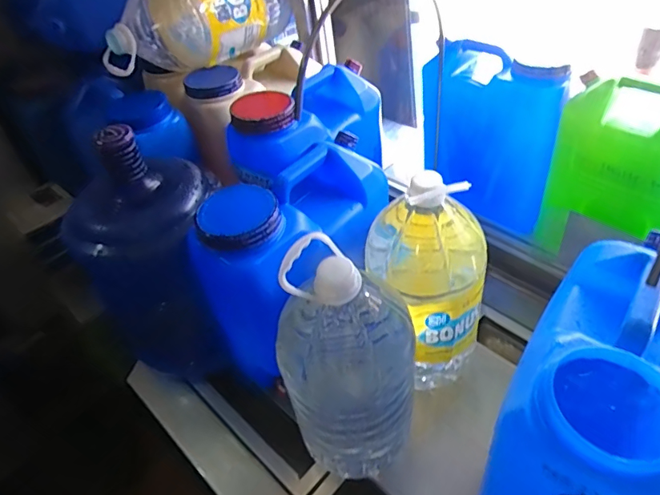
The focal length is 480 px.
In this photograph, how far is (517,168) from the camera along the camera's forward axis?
109.2 cm

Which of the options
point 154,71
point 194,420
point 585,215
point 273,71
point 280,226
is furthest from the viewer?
point 273,71

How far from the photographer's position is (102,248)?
801 mm

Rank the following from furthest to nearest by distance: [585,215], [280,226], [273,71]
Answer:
[273,71], [585,215], [280,226]

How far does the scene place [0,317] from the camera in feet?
4.50

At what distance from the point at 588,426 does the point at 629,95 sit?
665 mm

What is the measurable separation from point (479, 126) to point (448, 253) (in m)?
0.49

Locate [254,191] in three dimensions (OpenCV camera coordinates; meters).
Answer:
(-0.112, -0.086, 0.718)

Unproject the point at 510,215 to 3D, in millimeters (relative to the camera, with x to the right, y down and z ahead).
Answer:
(454, -80, 1165)

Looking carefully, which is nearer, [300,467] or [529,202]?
[300,467]

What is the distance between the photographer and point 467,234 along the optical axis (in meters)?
0.76

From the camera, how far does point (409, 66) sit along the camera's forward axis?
1570mm

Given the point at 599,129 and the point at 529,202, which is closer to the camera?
the point at 599,129

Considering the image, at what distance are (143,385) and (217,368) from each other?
205 millimetres

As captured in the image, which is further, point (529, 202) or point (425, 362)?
point (529, 202)

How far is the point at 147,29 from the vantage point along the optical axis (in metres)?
1.07

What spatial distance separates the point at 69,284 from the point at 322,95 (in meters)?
0.93

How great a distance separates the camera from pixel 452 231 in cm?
72.1

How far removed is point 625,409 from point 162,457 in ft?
3.99

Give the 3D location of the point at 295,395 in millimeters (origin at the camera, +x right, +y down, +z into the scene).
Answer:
(-48, 210, 703)

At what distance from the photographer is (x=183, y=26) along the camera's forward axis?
114.4 cm

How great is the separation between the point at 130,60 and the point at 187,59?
0.15 metres

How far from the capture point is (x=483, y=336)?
103.2 cm
